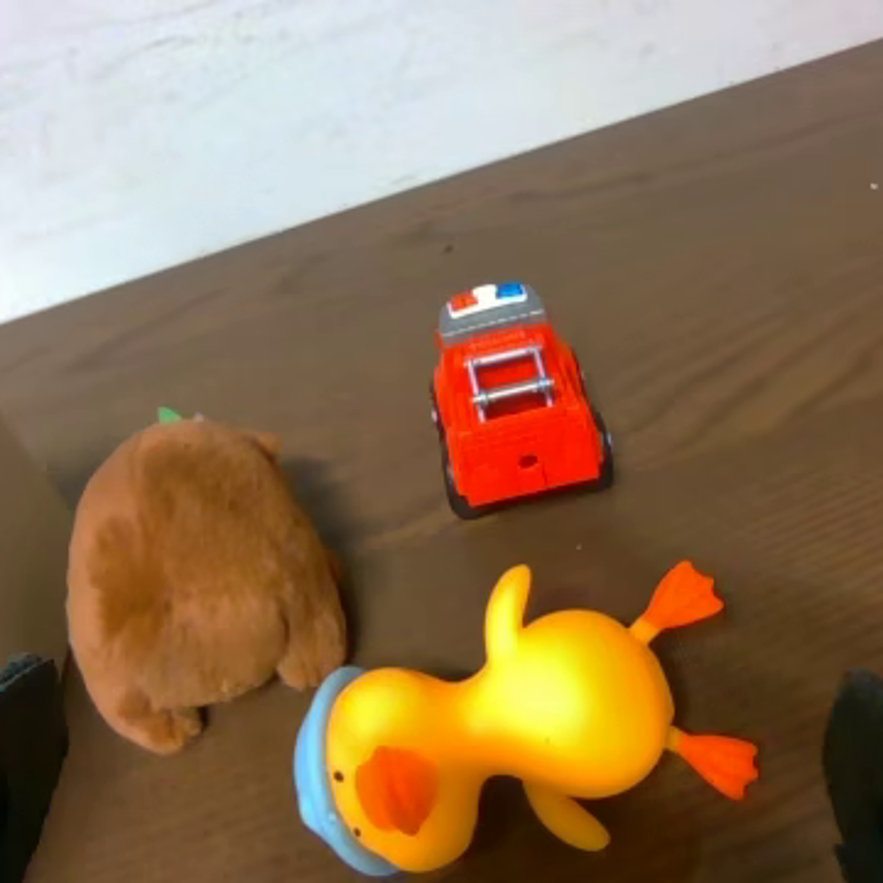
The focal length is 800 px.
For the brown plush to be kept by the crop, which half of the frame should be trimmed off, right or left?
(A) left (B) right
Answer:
B
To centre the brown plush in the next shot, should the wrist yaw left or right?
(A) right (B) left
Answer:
B
